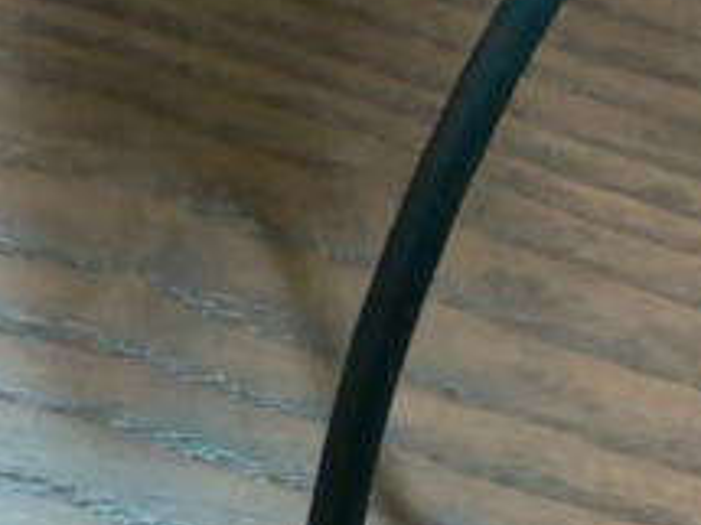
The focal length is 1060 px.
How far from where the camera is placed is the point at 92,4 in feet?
0.449

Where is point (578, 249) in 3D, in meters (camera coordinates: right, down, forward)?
(0.033, -0.002, 0.154)

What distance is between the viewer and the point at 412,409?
0.152 meters

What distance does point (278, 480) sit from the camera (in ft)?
0.492

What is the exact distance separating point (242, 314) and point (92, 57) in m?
0.039

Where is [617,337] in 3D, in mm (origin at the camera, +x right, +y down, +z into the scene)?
(39, 11, 157)

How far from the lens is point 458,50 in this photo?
0.147 meters

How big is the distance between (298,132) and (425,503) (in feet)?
0.187

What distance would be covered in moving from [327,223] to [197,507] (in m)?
0.044

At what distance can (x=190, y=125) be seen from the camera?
141 mm

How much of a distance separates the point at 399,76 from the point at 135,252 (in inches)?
1.68

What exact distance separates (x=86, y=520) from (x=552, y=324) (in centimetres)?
7.2

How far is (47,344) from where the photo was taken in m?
0.141

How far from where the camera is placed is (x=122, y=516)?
14.6 centimetres

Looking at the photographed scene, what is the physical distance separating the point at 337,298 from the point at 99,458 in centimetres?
4.0

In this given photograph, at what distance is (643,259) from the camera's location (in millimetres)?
156

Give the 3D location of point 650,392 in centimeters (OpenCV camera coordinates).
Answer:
(4.5, 2.0, 15.9)

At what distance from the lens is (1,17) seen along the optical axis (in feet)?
0.444

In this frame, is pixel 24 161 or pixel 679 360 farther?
pixel 679 360
